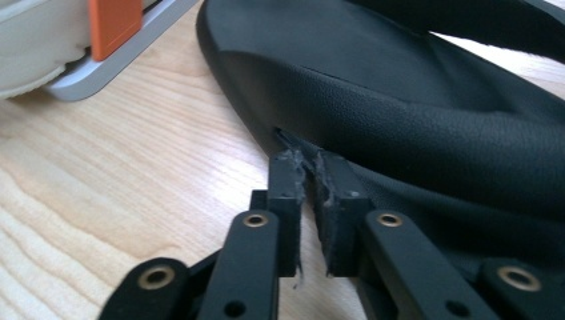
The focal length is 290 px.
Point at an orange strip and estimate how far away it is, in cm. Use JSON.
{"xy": [116, 15], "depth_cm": 17.6}
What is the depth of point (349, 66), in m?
0.16
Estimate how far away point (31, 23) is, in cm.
15.3
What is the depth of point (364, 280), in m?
0.07
